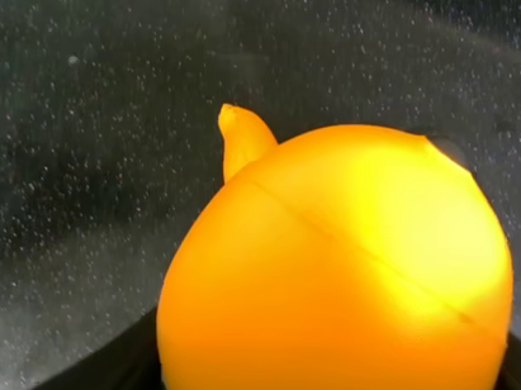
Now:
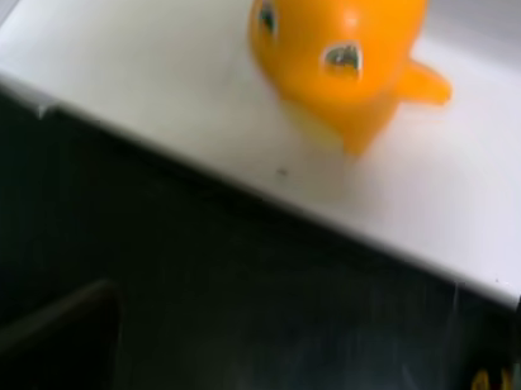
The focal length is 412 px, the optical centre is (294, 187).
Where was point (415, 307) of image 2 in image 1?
out of view
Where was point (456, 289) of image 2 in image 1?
out of view
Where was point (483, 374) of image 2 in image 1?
out of view
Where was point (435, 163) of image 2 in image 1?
out of view
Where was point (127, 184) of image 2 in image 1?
out of view
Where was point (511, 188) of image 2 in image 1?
out of view
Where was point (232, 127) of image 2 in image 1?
out of view
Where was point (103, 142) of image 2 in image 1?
out of view
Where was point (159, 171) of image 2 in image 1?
out of view
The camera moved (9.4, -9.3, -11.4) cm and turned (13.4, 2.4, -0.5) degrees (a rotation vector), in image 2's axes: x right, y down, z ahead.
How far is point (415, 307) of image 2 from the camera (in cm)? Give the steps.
Match in image 1: out of view, so can't triangulate
Depth by eye ~ 31.0 cm
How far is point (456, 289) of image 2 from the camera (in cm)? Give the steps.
Match in image 1: out of view, so can't triangulate
Depth by eye ~ 31.3 cm
